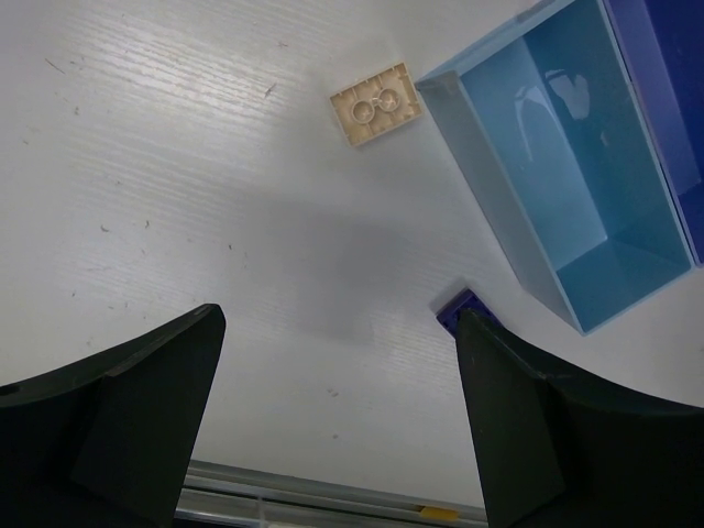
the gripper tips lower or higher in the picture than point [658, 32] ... lower
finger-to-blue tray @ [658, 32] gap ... 27.7 centimeters
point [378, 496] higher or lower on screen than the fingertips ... lower
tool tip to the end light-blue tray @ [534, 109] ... 20.6 centimeters
